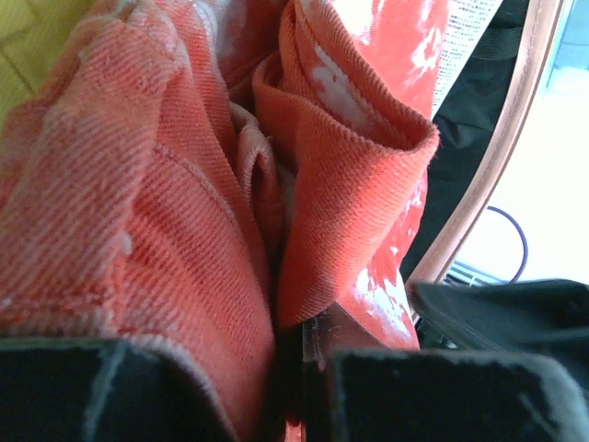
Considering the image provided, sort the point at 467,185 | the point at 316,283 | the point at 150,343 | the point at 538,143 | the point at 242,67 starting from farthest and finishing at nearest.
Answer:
the point at 538,143 → the point at 467,185 → the point at 242,67 → the point at 316,283 → the point at 150,343

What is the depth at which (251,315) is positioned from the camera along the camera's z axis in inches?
2.95

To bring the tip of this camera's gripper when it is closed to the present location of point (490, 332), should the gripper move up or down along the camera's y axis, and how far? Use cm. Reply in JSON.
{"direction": "down", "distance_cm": 2.1}

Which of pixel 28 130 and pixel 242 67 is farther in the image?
pixel 242 67

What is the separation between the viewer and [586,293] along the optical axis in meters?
0.16

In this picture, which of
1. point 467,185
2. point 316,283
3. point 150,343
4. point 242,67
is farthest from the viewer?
point 467,185

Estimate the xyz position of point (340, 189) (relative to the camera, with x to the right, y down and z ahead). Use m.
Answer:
(0.009, -0.006, 0.079)

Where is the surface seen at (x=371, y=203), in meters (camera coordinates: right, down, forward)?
(0.015, -0.004, 0.080)

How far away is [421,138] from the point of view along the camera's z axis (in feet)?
0.26

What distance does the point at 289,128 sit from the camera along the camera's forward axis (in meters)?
0.10

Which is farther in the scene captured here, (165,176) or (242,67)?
(242,67)

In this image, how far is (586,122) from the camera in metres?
0.53

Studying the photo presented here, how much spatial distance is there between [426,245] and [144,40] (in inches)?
11.81

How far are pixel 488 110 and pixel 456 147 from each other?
4.2 cm

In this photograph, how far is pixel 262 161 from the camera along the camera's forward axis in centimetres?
9.5

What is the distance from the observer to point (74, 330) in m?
0.05

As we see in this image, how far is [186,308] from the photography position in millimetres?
61

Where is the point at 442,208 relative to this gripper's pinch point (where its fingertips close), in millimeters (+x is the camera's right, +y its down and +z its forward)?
(137, -29, 203)

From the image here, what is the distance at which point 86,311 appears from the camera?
50mm

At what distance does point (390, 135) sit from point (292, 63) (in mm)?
35

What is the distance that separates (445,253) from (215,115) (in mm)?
282

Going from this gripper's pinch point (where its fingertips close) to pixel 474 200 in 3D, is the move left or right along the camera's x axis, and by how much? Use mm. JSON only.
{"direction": "right", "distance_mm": 167}

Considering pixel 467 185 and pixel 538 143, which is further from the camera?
pixel 538 143

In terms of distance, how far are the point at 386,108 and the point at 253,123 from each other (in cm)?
3.4

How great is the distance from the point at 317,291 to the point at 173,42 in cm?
5.8

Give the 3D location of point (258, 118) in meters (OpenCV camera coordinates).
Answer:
(-0.009, -0.027, 0.104)

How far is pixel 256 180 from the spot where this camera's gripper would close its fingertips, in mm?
60
